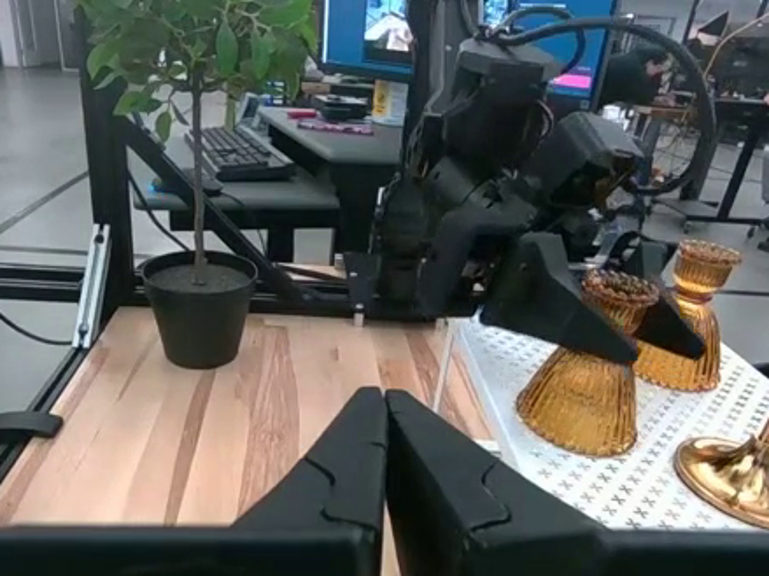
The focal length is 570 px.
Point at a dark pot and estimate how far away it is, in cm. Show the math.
Location: (198, 310)
Edge pixels: (155, 310), (247, 310)
Apparent span = 247 − 155 = 92 px
Physical span ≈ 9.4 cm
Depth = focal length × physical span / apparent span = 570 × 9.4 / 92 = 58.2 cm
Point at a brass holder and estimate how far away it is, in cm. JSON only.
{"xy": [736, 475], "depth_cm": 28.6}
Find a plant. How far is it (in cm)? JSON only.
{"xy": [195, 46], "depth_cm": 46.5}
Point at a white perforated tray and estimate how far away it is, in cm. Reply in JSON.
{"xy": [627, 489], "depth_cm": 28.5}
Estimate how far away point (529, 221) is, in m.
0.319
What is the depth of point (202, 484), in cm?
45.5
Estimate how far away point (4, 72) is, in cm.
595.1
